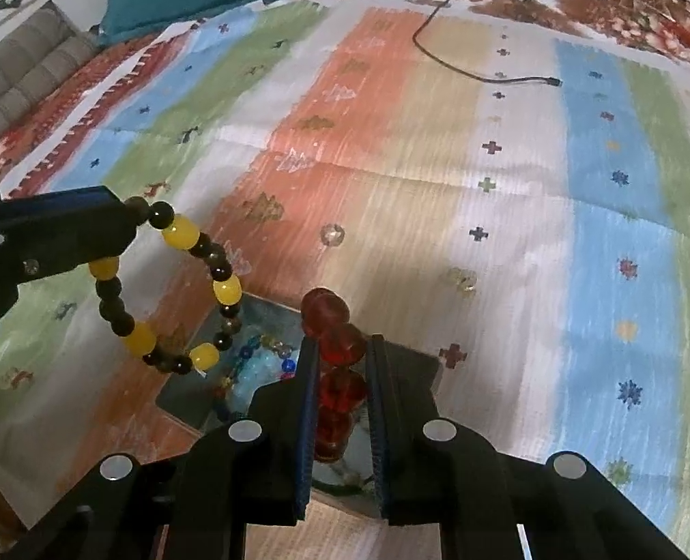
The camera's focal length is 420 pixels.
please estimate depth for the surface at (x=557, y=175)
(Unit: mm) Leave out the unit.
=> 364
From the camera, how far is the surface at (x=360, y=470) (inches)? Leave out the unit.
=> 9.5
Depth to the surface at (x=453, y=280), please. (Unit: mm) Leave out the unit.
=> 319
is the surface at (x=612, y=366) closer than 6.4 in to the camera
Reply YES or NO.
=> NO
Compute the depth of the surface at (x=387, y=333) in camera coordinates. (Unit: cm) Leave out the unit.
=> 30.1
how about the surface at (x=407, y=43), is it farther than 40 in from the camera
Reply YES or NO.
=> NO
